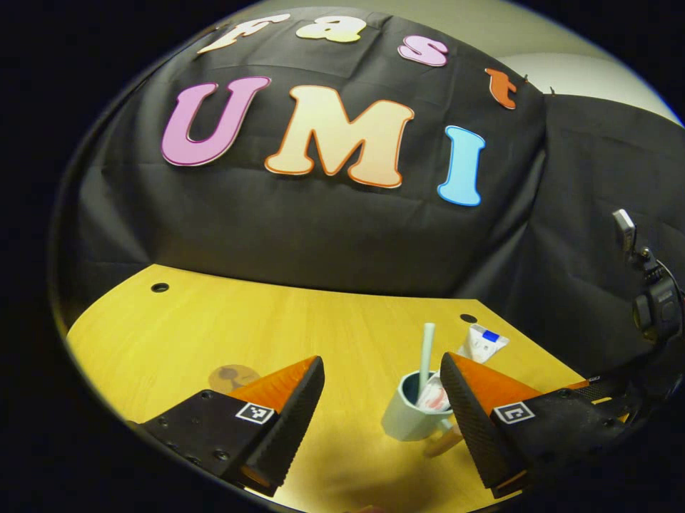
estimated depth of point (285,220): 57.9 cm.
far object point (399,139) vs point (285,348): Point (399,139).
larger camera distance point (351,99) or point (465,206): Point (465,206).
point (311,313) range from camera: 51.1 cm.
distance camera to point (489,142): 59.1 cm.
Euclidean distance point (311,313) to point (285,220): 27.2 cm.
